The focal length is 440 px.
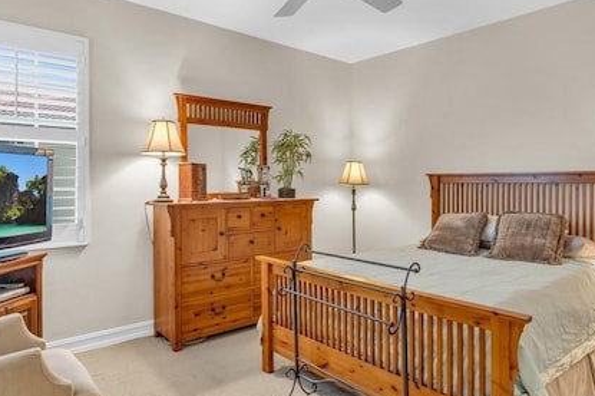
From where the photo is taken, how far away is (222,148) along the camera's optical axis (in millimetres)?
4160

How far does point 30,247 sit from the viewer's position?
3.21m

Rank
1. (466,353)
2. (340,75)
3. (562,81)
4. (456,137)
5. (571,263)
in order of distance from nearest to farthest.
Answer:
(466,353) < (571,263) < (562,81) < (456,137) < (340,75)

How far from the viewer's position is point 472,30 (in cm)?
417

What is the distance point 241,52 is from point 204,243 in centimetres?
200

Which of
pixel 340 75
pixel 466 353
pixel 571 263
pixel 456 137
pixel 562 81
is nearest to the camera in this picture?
pixel 466 353

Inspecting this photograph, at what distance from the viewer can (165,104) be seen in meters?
3.84

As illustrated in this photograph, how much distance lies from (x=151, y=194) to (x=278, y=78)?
1.86 meters

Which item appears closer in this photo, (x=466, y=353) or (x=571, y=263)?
(x=466, y=353)

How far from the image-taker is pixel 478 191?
4098mm

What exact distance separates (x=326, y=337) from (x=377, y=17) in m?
2.85

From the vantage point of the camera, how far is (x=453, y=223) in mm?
3692

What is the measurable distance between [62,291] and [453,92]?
3.93 metres

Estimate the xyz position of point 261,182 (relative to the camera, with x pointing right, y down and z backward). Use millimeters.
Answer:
(-347, -152, -4262)

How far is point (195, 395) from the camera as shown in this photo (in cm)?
271

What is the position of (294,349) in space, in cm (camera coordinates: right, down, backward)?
(-2, 95, -279)

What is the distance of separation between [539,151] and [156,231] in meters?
3.38

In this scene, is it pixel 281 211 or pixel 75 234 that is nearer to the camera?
pixel 75 234

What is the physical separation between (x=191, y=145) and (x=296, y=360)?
6.99ft

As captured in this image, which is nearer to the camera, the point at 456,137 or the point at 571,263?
the point at 571,263

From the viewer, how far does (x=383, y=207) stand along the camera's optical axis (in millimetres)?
5055

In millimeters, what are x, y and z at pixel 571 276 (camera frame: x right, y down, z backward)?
(1685, 477, -2666)

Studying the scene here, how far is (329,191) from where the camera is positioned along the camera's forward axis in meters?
5.19
